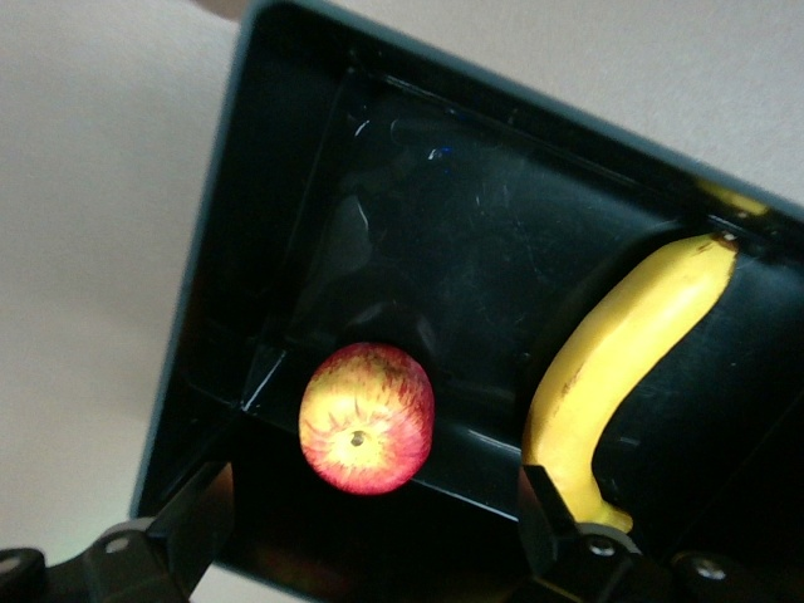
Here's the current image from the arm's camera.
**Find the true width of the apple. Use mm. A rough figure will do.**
about 67 mm

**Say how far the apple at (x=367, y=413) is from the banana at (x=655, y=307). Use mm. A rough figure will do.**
about 144 mm

